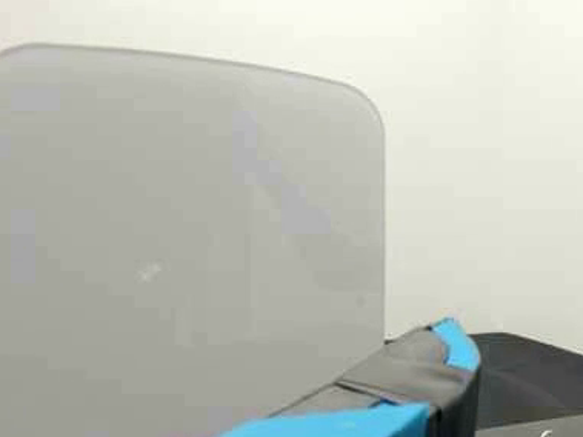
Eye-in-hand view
What distance is there between the white box at (173, 242) and the spot at (436, 145)?
The estimated distance from the spot at (436, 145) to the white box at (173, 242) is 104.6 cm.
What distance is there between the spot at (319, 136) and the spot at (574, 53)?
The estimated distance from the spot at (574, 53) to the spot at (319, 136) is 97.8 cm.
What distance is there between the spot at (23, 163) and the spot at (79, 225)?
The estimated distance from the spot at (79, 225) to the spot at (23, 163) is 4.1 cm.
What distance is there between the spot at (105, 354) and the spot at (576, 14)?
The estimated distance from the spot at (576, 14) to the spot at (105, 354) is 115.1 cm.
More than 80 cm between the camera and the white box at (173, 242)? (Y/N)
N.
Determine whether the spot at (79, 225) is positioned at a distance of less than 60 cm from the camera. (Y/N)
Y.
The spot at (576, 14) or the spot at (105, 354), farther from camera?
Of the spot at (576, 14) and the spot at (105, 354), the one farther from the camera is the spot at (576, 14).
